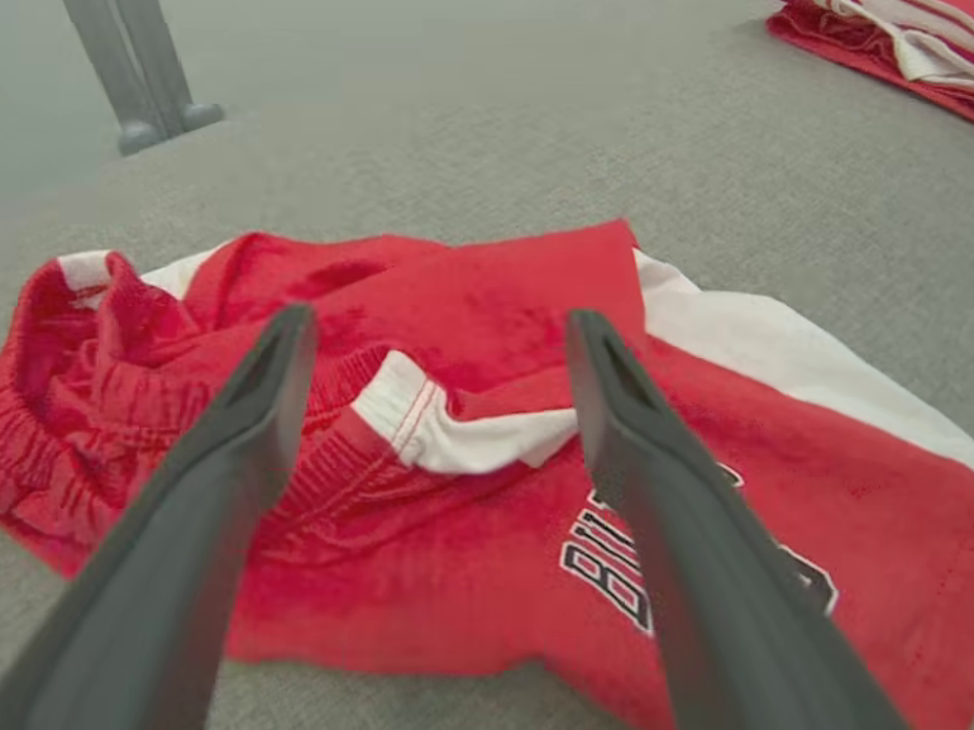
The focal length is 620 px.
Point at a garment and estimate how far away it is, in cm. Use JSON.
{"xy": [442, 558], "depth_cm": 15.8}
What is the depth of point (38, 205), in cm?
32.2
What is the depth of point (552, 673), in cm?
16.2
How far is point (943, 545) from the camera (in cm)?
16.4
